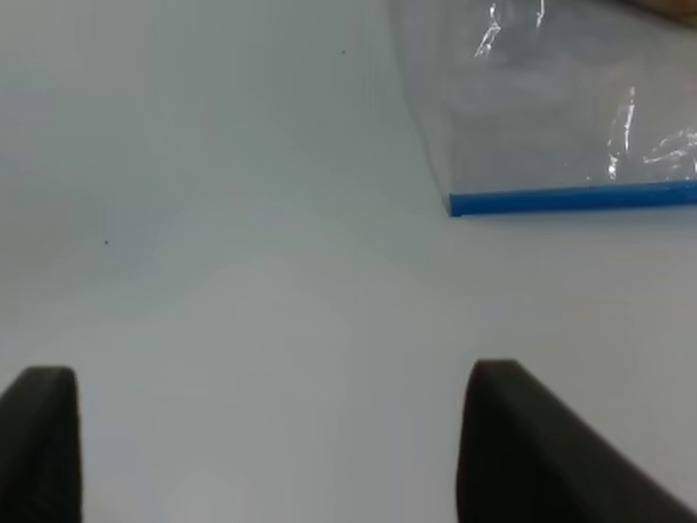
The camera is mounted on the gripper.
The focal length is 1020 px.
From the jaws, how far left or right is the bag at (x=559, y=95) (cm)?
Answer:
It's 13 centimeters right.
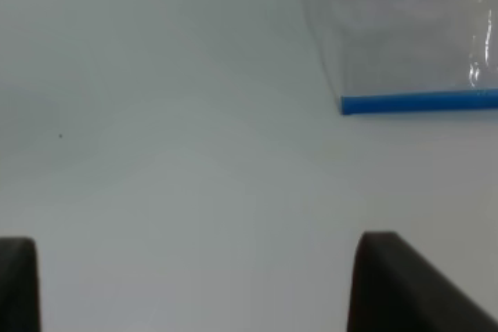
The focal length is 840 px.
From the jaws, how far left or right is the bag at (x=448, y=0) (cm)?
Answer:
It's 14 centimeters right.
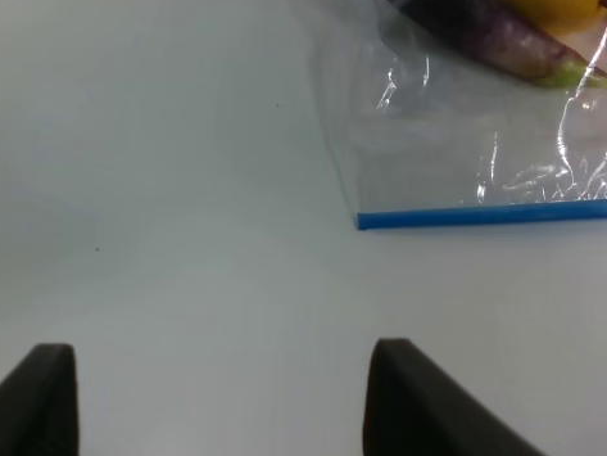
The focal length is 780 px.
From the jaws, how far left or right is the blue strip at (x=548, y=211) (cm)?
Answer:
It's 17 centimeters right.
